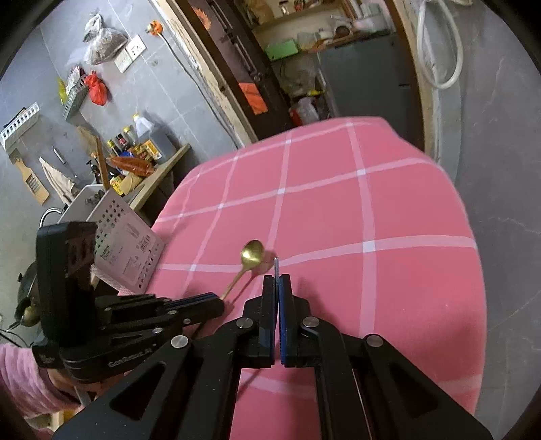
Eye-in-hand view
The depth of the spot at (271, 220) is 9.4 inches.
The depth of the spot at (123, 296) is 6.5 inches.
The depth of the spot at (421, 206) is 5.7 inches.
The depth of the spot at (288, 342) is 2.9 inches.
